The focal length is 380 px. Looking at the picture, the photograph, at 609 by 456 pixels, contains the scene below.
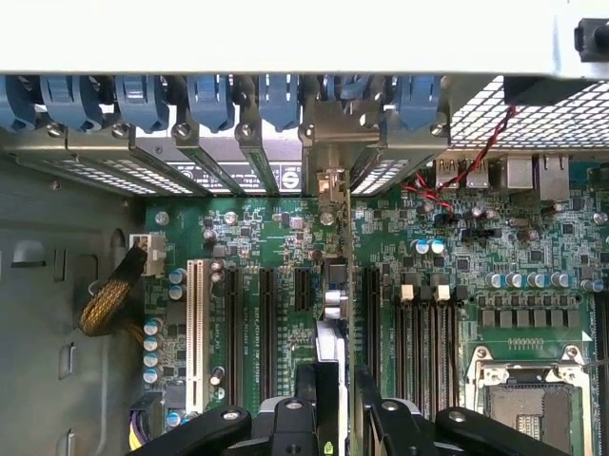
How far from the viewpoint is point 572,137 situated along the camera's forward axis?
0.176m

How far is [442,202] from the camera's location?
207mm

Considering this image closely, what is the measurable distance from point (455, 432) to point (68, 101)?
0.133 meters

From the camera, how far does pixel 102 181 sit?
17.1 centimetres

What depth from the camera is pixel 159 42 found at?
0.077 m

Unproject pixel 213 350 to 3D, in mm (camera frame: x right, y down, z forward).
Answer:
(-54, 70, 223)

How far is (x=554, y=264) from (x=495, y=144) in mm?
94

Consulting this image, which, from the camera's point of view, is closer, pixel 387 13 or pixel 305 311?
pixel 387 13

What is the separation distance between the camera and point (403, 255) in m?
0.229

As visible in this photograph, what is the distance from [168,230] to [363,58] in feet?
0.593

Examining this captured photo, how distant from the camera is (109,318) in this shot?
162mm

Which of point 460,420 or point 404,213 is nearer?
point 460,420

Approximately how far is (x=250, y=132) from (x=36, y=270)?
0.102 meters

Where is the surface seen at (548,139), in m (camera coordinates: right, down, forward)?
(0.119, -0.045, 0.180)

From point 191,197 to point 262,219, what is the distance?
4.5 cm

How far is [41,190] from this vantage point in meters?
0.146

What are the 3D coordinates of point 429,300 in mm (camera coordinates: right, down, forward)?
(75, 41, 222)

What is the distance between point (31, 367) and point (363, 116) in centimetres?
15.4

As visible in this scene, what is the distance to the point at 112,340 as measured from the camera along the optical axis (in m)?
0.200

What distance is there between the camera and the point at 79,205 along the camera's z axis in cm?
17.2

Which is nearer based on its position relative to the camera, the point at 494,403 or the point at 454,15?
the point at 454,15
